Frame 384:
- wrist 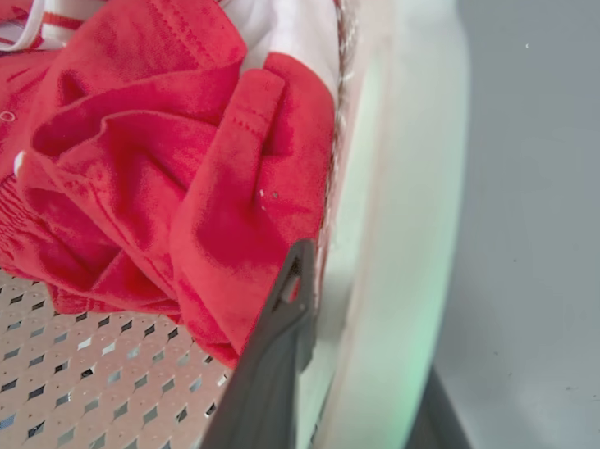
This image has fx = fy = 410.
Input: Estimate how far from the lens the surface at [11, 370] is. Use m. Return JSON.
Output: {"result_m": 0.187}
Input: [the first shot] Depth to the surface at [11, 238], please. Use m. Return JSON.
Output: {"result_m": 0.175}
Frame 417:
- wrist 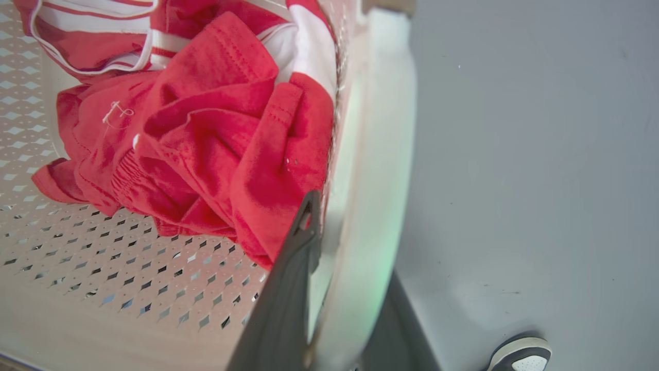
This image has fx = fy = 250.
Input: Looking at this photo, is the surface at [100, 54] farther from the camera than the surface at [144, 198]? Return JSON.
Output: {"result": true}
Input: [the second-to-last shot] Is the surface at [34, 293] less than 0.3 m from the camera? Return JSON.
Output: {"result": true}
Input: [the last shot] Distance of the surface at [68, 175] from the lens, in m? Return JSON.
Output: {"result_m": 0.213}
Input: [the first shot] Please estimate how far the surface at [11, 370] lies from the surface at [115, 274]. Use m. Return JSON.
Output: {"result_m": 0.070}
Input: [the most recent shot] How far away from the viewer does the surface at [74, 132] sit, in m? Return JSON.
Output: {"result_m": 0.210}
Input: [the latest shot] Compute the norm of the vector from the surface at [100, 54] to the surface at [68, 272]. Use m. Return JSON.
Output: {"result_m": 0.168}
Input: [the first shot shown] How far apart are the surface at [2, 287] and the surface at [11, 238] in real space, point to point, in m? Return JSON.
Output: {"result_m": 0.071}
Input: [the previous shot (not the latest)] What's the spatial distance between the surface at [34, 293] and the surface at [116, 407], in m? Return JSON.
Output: {"result_m": 0.090}
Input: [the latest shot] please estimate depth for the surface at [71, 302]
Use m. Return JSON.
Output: {"result_m": 0.155}
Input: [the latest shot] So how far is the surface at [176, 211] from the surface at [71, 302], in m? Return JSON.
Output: {"result_m": 0.087}
